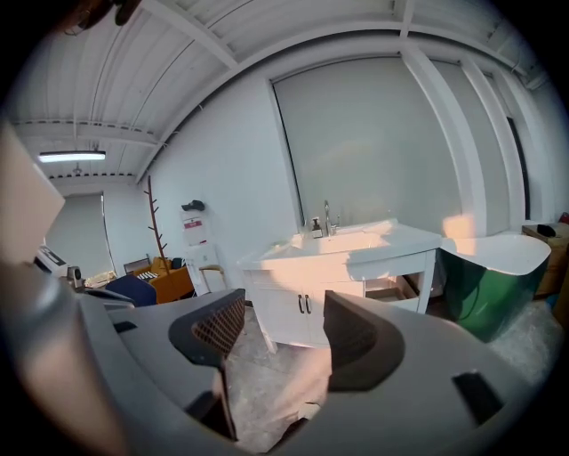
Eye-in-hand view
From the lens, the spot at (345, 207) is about 108.2 centimetres away.
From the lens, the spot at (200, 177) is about 150.3 centimetres away.
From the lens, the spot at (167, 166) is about 187.6 centimetres away.
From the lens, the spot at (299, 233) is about 109.2 centimetres away.
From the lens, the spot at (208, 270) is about 113.9 centimetres away.
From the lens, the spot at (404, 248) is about 44.4 centimetres away.
